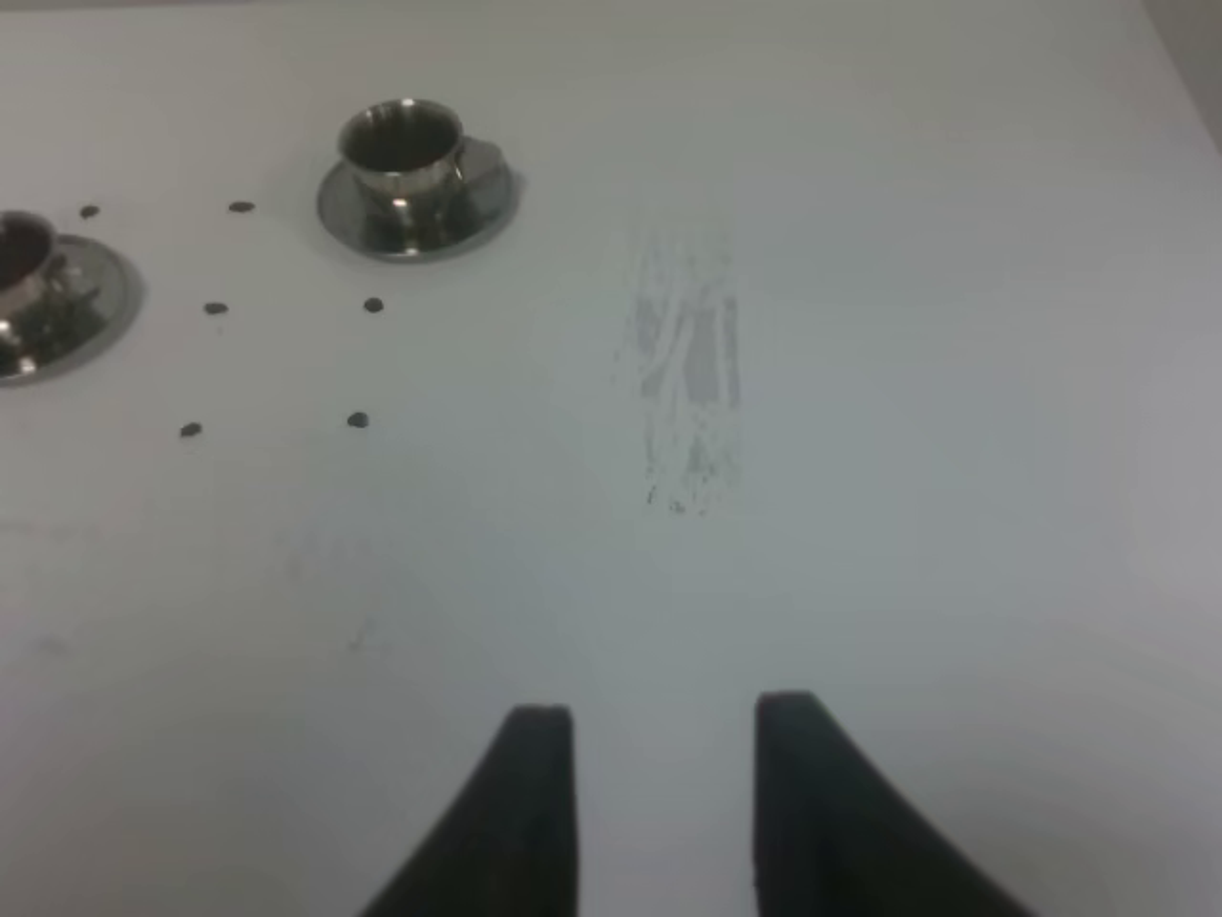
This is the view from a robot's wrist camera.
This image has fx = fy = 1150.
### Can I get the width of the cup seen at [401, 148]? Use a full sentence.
To fit around the cup seen at [401, 148], the fingers should spread 5.1 centimeters.

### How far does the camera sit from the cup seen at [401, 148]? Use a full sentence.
In this image, the depth of the cup seen at [401, 148] is roughly 55.4 centimeters.

